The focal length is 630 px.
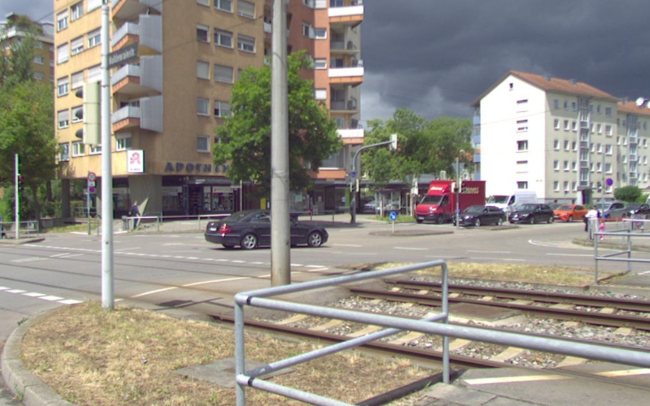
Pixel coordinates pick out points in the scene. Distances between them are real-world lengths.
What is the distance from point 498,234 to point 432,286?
1059 inches

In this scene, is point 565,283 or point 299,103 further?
point 299,103

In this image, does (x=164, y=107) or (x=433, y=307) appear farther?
(x=164, y=107)

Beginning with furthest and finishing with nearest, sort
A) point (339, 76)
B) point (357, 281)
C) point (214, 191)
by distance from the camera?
1. point (339, 76)
2. point (214, 191)
3. point (357, 281)

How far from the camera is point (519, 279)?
1230 centimetres

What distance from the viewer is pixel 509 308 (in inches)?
361

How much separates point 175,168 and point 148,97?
5.38 m

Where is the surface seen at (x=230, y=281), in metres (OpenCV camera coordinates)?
(-1.92, 1.53, 12.53)

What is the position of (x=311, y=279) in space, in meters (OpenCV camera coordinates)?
(-0.29, 1.52, 12.91)

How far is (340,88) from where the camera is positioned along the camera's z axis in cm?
6000

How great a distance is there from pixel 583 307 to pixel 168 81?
39115mm

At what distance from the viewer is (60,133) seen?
52.5 m

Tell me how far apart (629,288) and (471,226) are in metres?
32.7

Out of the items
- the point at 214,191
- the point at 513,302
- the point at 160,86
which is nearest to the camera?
the point at 513,302

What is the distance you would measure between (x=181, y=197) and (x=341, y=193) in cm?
2028

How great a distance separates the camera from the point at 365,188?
51.0m

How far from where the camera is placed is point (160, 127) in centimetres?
4380

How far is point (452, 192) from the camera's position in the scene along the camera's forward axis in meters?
47.4

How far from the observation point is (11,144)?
149 feet

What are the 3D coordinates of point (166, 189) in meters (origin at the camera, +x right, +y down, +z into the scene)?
(-12.48, -1.03, 48.39)

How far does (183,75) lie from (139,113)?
218 inches

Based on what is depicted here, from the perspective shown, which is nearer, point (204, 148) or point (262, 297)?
point (262, 297)

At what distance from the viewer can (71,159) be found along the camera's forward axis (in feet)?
167
